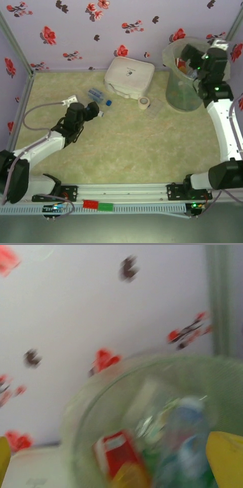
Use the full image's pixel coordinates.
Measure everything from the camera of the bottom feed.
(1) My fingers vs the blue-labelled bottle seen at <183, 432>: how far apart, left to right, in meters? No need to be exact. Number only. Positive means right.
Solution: 0.11
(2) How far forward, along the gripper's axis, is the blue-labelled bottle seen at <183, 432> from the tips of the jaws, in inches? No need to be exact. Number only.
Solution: 6
